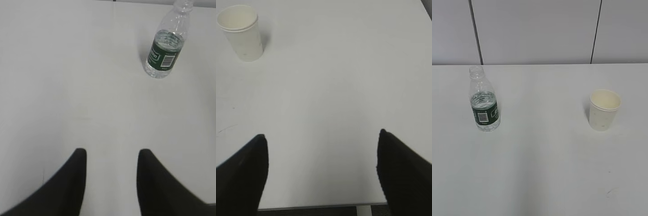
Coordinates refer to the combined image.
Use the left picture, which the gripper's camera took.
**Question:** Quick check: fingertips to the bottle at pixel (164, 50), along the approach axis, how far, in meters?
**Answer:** Approximately 0.327 m.

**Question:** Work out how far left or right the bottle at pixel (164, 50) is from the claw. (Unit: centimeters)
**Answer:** About 9.9 cm right, I think.

